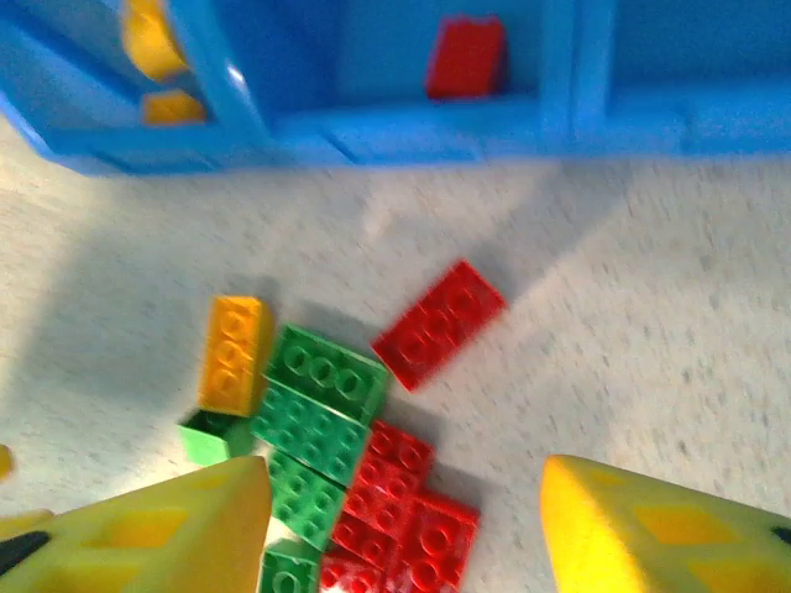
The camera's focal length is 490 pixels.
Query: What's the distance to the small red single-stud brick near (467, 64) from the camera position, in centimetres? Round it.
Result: approx. 23 cm
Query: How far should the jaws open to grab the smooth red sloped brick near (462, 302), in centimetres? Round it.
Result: approx. 3 cm
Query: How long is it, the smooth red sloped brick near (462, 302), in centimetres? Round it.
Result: approx. 6 cm
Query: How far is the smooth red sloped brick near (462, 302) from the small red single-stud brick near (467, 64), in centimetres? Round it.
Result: approx. 11 cm
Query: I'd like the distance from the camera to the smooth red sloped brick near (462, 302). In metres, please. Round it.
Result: approx. 0.23 m
